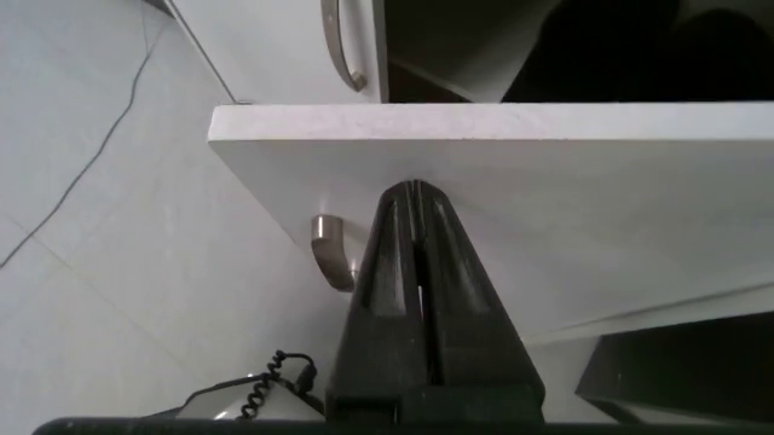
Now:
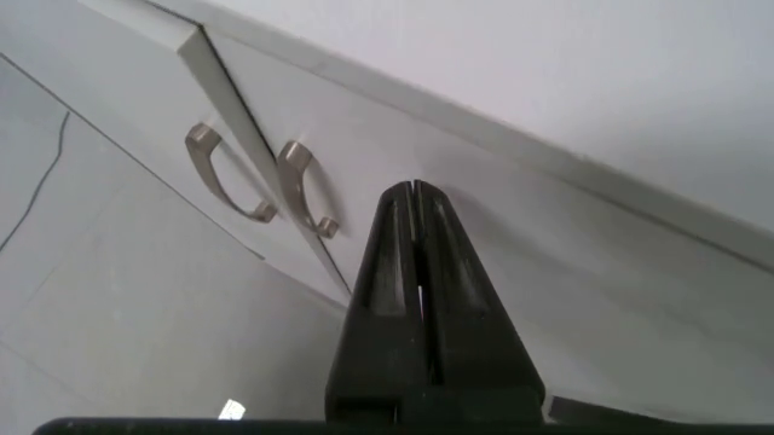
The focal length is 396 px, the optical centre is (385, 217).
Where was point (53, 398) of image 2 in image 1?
[108, 322]
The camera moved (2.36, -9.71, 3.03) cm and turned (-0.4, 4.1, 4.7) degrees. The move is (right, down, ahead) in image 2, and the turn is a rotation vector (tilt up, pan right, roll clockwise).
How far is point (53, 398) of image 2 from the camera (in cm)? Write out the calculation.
In image 1: (108, 322)
Lens distortion: small
With the camera's turn undone = (108, 322) rotated by (0.4, -4.1, -4.7) degrees = (74, 349)
Parallax in y = 349 − 398 = -49 px
Pixels from centre = 349 − 217 = 132 px
Depth = (focal length × move down − pixels from centre × move ahead) / parallax = (396 × (-9.71) − 132 × 3.03) / (-49) = (-3845.16 − 399.96) / (-49) = -4245.12 / (-49) = 86.6 cm
